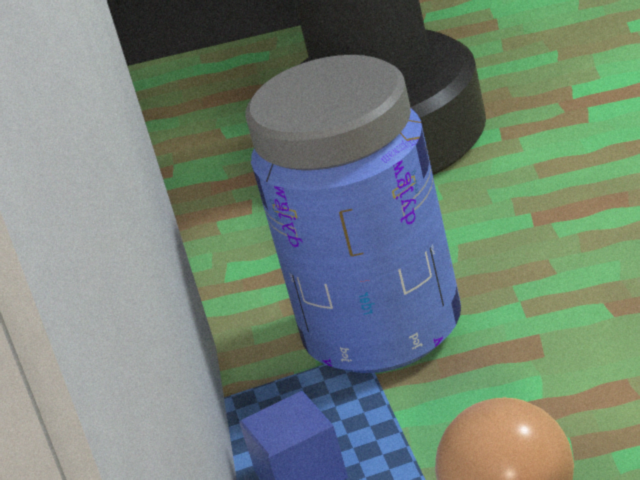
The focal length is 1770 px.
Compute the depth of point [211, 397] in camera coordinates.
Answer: 59.5 cm
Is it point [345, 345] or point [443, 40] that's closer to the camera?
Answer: point [345, 345]
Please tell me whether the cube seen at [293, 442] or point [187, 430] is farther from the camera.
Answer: the cube seen at [293, 442]
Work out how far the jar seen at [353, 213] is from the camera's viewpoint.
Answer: 59.7 cm
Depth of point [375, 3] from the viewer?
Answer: 72.0 cm
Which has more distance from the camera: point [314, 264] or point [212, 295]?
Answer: point [212, 295]
